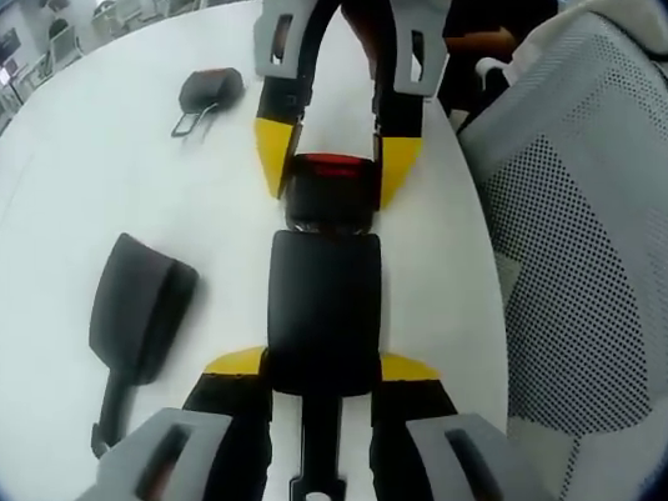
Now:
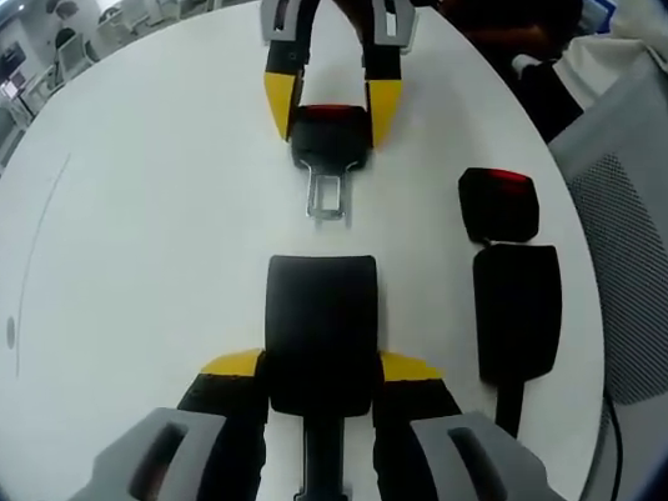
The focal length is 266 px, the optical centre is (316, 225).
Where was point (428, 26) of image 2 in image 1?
hidden
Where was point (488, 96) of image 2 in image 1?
hidden
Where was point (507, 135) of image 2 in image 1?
hidden
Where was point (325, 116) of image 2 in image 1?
moved
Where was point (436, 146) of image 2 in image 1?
hidden
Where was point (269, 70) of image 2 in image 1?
moved
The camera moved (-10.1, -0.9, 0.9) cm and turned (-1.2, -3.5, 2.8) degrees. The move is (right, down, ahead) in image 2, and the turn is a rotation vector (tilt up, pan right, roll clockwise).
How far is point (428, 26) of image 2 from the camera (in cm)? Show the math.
Same point in image 1: hidden, so can't triangulate
Depth by eye ~ 29.2 cm
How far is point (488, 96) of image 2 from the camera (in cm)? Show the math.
Same point in image 1: hidden, so can't triangulate
Depth by eye ~ 21.1 cm
